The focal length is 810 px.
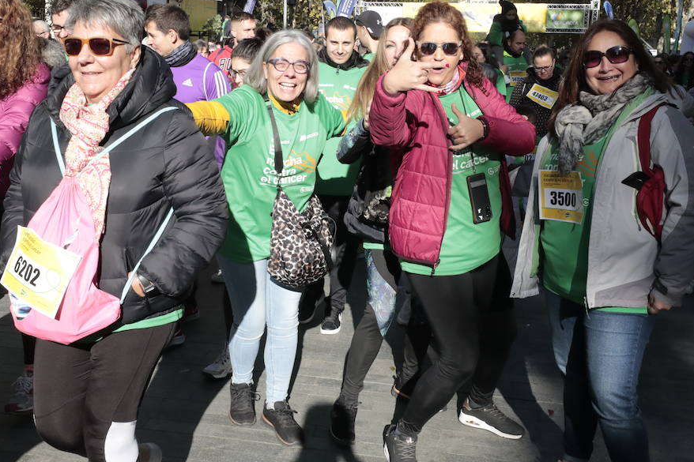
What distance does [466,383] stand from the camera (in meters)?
4.22

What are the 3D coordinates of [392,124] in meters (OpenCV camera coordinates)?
(0.17, -0.40, 3.02)

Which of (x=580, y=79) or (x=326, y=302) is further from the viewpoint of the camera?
(x=326, y=302)

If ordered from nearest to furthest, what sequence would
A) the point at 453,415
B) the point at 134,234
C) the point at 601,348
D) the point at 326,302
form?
the point at 134,234
the point at 601,348
the point at 453,415
the point at 326,302

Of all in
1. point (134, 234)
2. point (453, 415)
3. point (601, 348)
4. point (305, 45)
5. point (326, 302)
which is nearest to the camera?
point (134, 234)

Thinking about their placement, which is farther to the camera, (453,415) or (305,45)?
(453,415)

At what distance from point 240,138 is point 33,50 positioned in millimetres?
1170

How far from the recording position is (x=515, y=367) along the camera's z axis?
5.08 meters

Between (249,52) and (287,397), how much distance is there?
2.62 m

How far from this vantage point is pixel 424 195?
3247 millimetres

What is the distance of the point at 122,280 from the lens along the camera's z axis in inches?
99.8

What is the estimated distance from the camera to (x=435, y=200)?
3.24 meters

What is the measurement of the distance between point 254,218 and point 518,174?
1.27 m

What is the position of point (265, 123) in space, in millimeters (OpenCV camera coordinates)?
(-372, -494, 3679)

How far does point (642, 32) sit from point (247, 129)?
50.3 metres

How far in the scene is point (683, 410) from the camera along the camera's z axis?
4567 millimetres

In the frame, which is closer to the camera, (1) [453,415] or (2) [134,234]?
(2) [134,234]

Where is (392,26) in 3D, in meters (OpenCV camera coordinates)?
(0.24, -1.10, 4.32)

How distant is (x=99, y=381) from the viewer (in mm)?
2624

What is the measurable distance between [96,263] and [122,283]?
0.42ft

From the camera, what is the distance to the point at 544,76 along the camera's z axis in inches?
306

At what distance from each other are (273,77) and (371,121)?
0.78 metres

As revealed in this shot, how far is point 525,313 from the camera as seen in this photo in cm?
619
